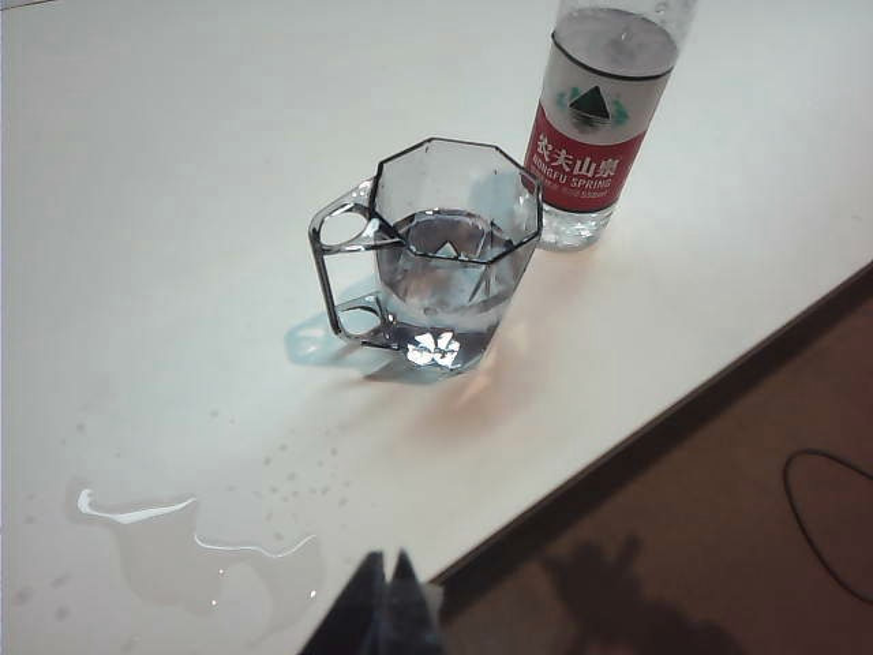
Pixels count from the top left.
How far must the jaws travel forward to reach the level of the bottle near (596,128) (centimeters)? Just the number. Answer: 28.3
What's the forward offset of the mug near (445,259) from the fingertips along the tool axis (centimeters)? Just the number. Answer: 18.2
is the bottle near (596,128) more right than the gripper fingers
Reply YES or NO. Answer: YES.
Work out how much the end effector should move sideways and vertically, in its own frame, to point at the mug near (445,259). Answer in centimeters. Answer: 0.6 right, then 2.3 down
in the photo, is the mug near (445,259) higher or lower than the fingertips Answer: Higher.
